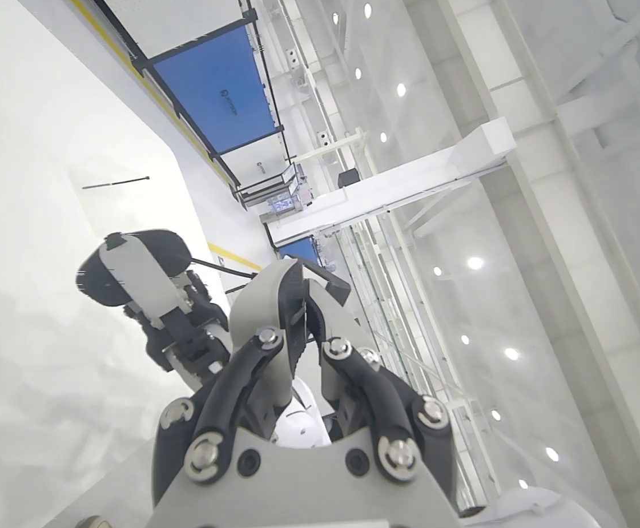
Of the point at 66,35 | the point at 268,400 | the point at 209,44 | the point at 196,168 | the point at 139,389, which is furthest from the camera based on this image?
the point at 196,168

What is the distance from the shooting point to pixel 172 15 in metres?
1.460

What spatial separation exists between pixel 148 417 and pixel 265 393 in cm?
28.7

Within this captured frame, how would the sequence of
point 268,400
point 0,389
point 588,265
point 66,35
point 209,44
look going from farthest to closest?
point 588,265
point 209,44
point 66,35
point 0,389
point 268,400

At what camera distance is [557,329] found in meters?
3.089

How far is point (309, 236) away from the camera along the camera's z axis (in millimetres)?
3584

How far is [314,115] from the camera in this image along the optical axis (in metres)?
4.609

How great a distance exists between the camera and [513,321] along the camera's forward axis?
136.74 inches

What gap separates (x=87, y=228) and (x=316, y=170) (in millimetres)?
4501

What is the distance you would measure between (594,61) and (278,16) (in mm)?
4191

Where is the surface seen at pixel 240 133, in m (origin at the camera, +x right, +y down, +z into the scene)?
(-0.760, -1.220, 2.356)

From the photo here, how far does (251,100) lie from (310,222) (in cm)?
154.7

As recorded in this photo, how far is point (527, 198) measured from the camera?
294.2cm

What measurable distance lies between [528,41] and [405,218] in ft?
7.681

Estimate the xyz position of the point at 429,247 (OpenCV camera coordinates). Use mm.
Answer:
(1804, -266, 4418)

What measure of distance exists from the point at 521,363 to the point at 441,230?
2.067 meters

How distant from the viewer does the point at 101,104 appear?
0.388 meters

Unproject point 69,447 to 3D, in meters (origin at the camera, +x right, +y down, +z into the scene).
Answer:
(-0.206, 0.150, 0.188)

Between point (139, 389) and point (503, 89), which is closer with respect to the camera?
point (139, 389)

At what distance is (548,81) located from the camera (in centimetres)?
284.4

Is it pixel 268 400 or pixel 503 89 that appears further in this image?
pixel 503 89

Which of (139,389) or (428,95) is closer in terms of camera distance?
(139,389)

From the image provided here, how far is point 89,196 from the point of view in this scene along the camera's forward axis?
0.997 feet
